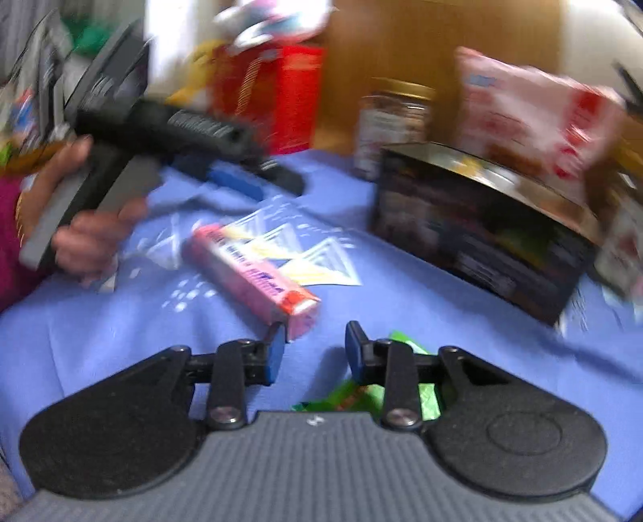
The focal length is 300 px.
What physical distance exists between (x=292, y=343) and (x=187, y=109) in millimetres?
148

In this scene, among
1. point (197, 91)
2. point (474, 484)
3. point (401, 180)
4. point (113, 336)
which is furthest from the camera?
point (197, 91)

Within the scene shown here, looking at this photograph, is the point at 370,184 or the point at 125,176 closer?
the point at 125,176

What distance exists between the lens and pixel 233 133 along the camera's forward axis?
0.507 feet

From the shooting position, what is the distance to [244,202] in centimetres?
30.8

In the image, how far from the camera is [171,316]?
6.88 inches

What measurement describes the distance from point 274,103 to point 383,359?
441 mm

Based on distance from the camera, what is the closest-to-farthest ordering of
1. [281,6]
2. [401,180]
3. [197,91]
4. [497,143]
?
[401,180], [497,143], [281,6], [197,91]

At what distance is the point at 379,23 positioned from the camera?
1.214 feet

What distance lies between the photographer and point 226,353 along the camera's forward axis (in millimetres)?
86

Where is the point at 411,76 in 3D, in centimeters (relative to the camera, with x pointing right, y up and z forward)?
(15.2, 28.8, 39.0)

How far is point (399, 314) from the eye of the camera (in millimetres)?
192

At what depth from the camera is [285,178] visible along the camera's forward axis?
198 mm

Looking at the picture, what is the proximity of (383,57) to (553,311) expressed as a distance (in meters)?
0.44

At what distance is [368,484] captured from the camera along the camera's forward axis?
0.126 feet

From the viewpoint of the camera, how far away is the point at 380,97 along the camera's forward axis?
35.7 cm

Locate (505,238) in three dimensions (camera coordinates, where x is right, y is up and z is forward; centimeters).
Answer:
(13.8, 1.5, 18.4)

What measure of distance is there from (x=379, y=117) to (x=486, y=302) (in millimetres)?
284

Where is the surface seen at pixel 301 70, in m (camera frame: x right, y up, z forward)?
(-0.022, 0.306, 0.414)

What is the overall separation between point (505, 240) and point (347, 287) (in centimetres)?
12.2

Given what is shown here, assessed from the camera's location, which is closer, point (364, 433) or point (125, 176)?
point (364, 433)

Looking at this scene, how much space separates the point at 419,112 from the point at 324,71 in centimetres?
23.3
